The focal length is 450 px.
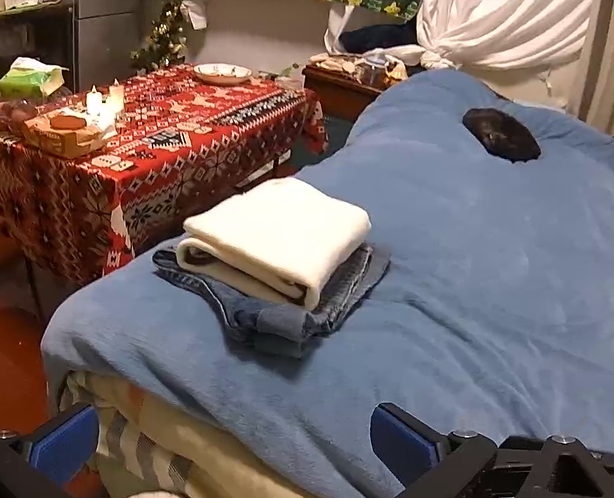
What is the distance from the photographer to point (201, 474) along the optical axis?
31.4 cm

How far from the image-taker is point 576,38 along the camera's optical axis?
5.123 ft

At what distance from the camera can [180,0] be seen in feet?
7.596

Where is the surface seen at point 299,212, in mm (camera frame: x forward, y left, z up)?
(455, 8, 37)

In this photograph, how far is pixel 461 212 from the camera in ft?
2.544

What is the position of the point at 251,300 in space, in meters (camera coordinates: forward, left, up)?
(0.360, 0.044, -0.041)

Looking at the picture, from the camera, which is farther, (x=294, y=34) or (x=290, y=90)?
(x=294, y=34)

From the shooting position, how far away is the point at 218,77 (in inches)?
55.80

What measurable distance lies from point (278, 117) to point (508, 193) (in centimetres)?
65.6

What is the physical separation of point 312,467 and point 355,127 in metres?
1.273

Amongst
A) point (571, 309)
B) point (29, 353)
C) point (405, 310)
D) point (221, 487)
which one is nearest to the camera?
point (221, 487)

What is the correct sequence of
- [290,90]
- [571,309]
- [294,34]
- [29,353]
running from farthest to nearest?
[294,34] → [290,90] → [29,353] → [571,309]

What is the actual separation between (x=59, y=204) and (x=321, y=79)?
55.11 inches

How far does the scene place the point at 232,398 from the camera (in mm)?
311

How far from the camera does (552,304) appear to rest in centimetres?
59.1

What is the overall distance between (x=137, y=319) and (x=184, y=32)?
256.4 centimetres

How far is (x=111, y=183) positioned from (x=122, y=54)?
2.103 m

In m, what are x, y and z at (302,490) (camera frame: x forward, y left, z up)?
(0.280, -0.001, -0.165)

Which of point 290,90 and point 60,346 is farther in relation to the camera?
point 290,90

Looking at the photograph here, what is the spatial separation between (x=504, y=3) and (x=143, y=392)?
2.033 m

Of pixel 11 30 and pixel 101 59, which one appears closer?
pixel 11 30

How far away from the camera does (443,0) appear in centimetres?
174.2

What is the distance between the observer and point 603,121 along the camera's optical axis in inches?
64.71
